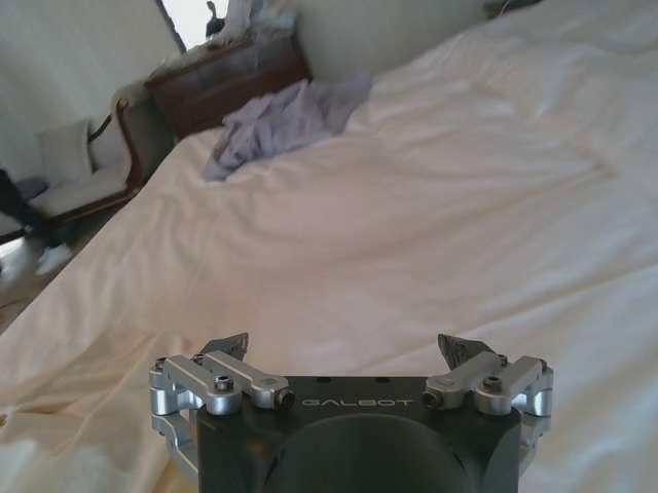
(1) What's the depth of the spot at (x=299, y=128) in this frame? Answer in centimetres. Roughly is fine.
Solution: approximately 109 centimetres
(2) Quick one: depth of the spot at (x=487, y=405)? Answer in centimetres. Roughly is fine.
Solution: approximately 13 centimetres
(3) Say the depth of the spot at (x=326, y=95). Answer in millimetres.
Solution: approximately 1258 millimetres
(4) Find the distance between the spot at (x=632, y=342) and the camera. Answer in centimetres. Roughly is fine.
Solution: approximately 31 centimetres
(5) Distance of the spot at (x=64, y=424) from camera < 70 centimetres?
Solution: yes
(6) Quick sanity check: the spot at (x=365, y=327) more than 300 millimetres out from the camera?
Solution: yes
